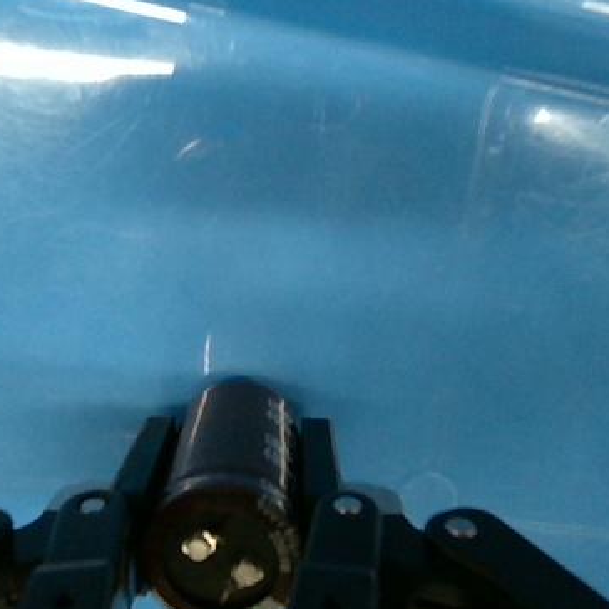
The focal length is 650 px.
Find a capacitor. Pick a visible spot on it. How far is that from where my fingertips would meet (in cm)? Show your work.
Where the fingertips would meet: at (235, 479), depth: about 16.4 cm
Capacitor: at (221, 537), depth: about 11.7 cm
Ahead = object depth - fingertip depth = 11.7 - 16.4 = -4.7 cm
Right of the fingertips: about 0.0 cm
Down from the fingertips: about -0.7 cm
Straight-line distance = sqrt(ahead^2 + right^2 + down^2) = sqrt((-4.7)^2 + 0.0^2 + (-0.7)^2) = 4.8 cm
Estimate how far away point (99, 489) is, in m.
0.124
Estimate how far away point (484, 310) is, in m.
0.159
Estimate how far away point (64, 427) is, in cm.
16.1
